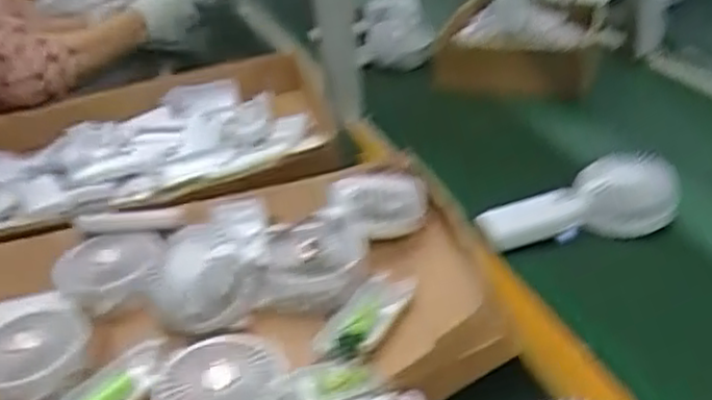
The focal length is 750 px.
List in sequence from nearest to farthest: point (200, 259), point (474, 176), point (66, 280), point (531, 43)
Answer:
1. point (200, 259)
2. point (66, 280)
3. point (531, 43)
4. point (474, 176)

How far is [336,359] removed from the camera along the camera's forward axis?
0.559 metres

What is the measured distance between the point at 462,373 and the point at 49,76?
776mm

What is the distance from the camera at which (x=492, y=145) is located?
1.121m

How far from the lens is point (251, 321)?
642 millimetres

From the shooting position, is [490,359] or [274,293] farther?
[274,293]

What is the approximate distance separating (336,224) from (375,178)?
80mm

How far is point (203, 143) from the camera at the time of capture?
2.861 feet

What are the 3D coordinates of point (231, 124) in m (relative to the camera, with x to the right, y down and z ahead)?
(-0.156, -0.095, 0.942)

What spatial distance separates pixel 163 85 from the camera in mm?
1063

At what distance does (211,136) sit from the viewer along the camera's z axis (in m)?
0.880

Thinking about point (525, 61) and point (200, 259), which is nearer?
point (200, 259)

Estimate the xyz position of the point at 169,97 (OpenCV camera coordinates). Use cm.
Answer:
(-26.0, -14.3, 104.7)

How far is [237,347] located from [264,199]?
0.790ft

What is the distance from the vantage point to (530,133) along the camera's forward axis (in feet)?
3.588

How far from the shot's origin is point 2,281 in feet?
2.375

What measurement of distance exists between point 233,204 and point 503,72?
0.488 metres

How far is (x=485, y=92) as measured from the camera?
1.098m

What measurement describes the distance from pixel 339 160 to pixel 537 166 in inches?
16.71

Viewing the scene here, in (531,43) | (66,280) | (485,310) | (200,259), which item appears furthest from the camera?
(531,43)

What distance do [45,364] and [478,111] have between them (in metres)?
0.724

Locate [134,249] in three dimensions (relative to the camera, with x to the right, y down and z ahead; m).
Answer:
(-0.206, 0.046, 0.699)

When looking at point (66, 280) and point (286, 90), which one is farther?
point (286, 90)
